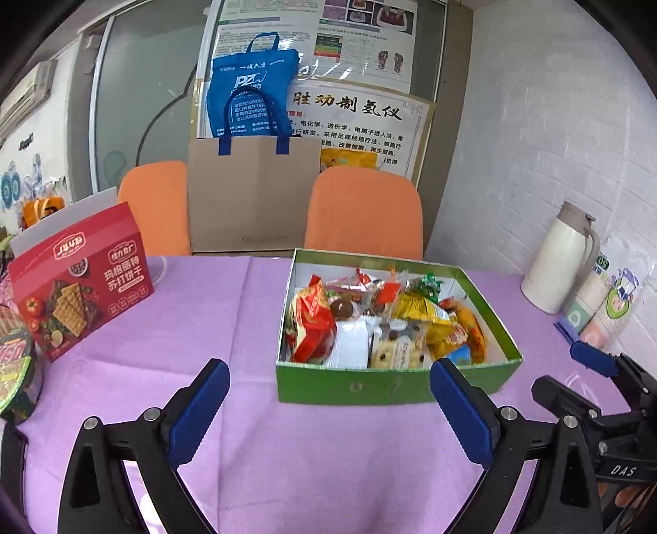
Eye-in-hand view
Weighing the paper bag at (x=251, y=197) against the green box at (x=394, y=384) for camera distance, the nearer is the green box.
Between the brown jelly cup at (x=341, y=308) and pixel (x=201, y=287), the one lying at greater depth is pixel (x=201, y=287).
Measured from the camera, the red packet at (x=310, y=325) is 22.0 centimeters away.
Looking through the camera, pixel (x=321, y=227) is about 69.5 centimeters away.
